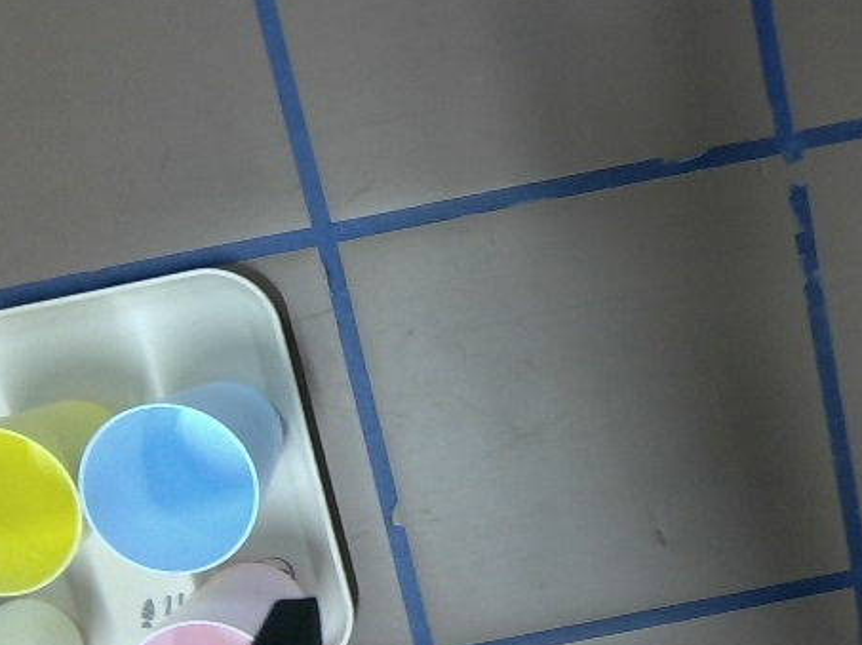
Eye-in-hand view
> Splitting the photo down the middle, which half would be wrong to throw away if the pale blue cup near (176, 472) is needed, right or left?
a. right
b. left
b
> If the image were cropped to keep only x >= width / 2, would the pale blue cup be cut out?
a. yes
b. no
a
